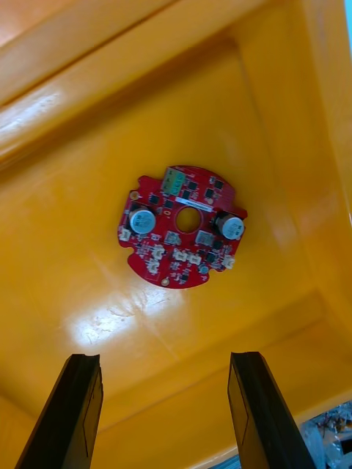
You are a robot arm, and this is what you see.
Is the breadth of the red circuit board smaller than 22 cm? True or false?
true
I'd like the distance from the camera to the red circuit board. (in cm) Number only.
20.9
